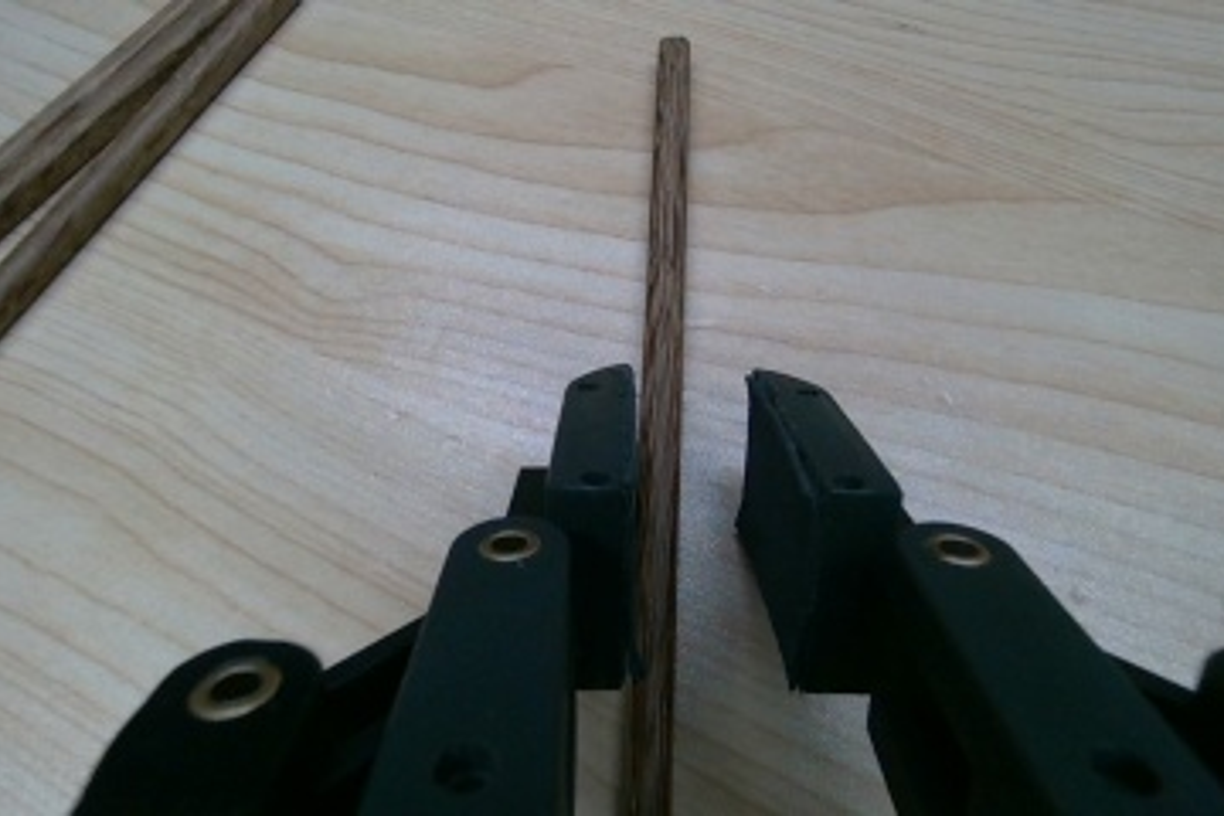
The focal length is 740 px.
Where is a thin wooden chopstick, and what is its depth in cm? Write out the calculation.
Pixel: (15, 178)
Endpoints: (34, 116), (79, 167)
Size in pixels = √((79 - 34)² + (167 - 116)²) = 68 px
Actual size ≈ 1.4 cm
Depth = focal length × actual size / size in pixels = 740 × 1.4 / 68 = 15.2 cm
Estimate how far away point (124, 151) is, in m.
0.151
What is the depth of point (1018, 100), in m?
0.156
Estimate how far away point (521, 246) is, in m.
0.139
